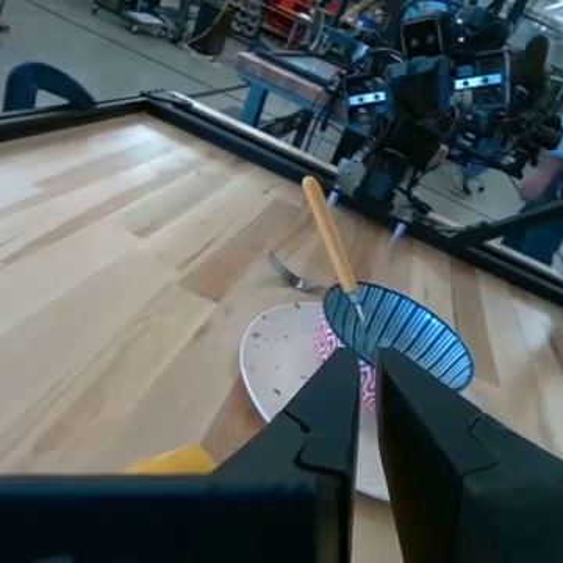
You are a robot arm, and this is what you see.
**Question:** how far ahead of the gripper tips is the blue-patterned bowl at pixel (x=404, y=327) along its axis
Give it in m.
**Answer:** about 0.284 metres

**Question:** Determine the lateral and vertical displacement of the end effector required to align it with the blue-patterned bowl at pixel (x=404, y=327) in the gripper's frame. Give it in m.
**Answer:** right by 0.050 metres, down by 0.118 metres

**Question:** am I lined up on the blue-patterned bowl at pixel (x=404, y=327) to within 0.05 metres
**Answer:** nope

